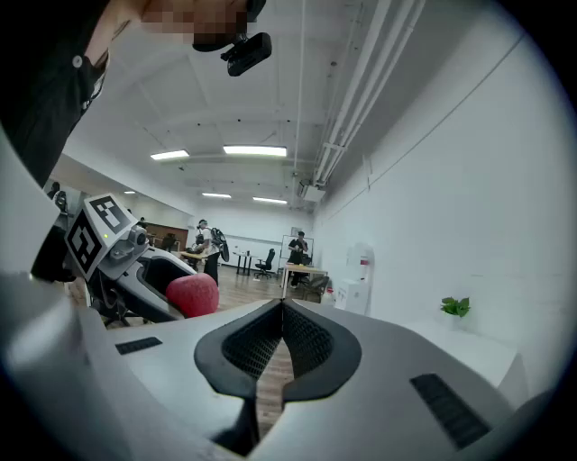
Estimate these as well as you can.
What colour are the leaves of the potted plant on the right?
Green
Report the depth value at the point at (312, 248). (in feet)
Roughly 16.5ft from the viewpoint.
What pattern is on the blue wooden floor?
The wooden floor isn't blue; it is brown, with a plank pattern.
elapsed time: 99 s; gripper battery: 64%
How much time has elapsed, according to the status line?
99 s
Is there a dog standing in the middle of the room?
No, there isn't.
